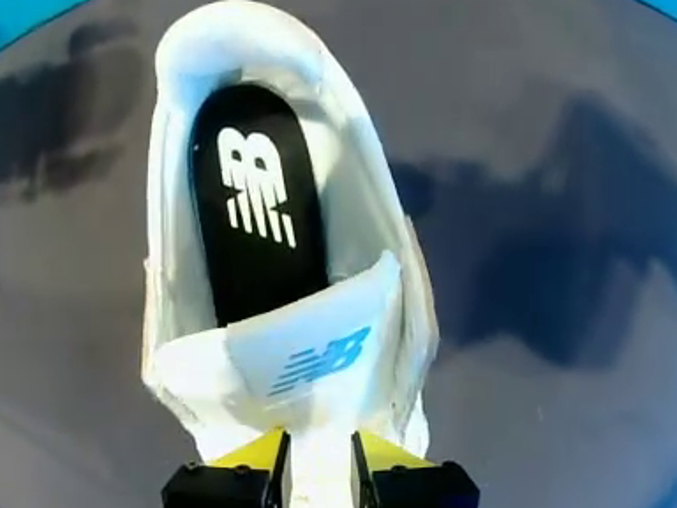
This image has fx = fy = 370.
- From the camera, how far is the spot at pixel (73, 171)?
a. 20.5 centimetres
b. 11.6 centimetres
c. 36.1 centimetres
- a. 20.5 centimetres
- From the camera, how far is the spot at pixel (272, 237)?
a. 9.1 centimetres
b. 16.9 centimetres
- b. 16.9 centimetres
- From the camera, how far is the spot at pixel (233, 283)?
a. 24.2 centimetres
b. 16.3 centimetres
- b. 16.3 centimetres
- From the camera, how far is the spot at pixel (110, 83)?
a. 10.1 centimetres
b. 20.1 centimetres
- b. 20.1 centimetres
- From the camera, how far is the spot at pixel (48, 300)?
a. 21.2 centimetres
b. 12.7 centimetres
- a. 21.2 centimetres
